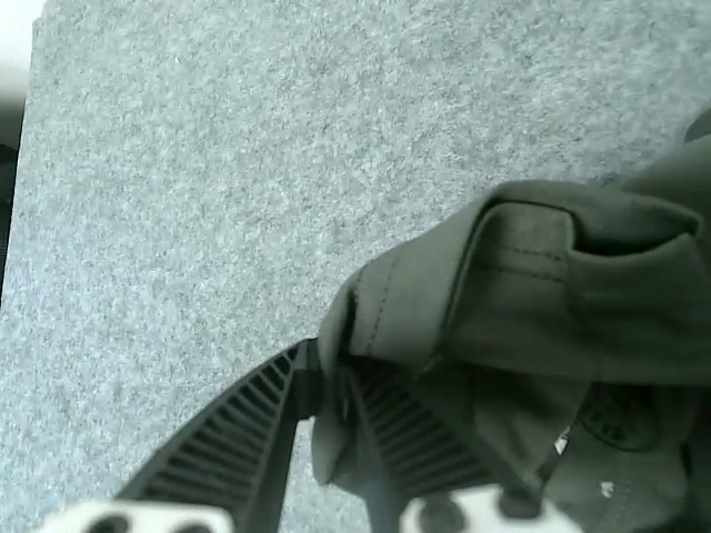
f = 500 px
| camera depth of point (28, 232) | 0.41 m |
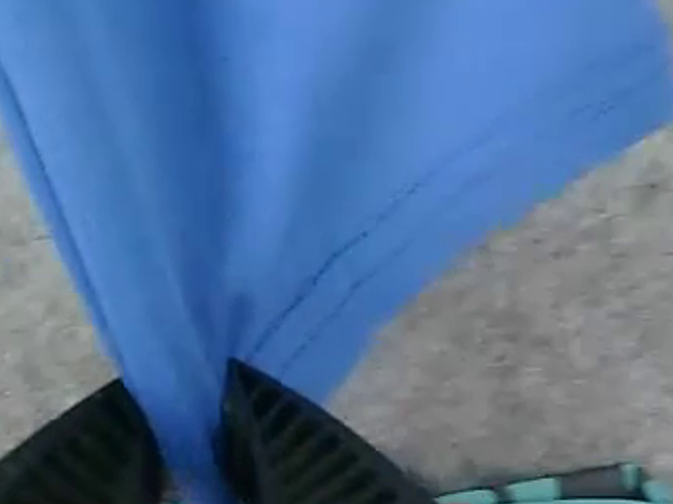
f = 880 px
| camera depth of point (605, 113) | 0.21 m |
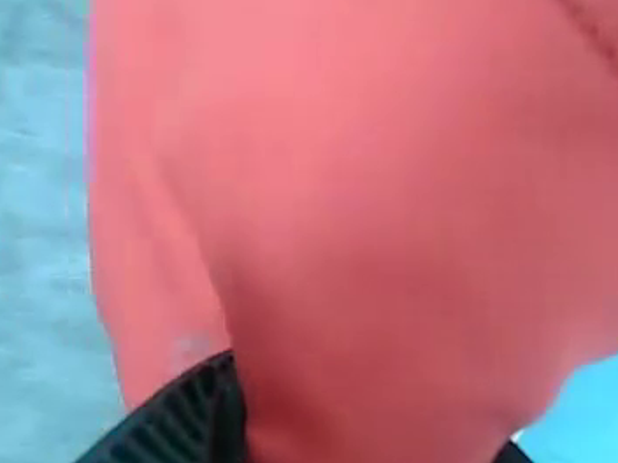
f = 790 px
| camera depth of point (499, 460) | 0.10 m |
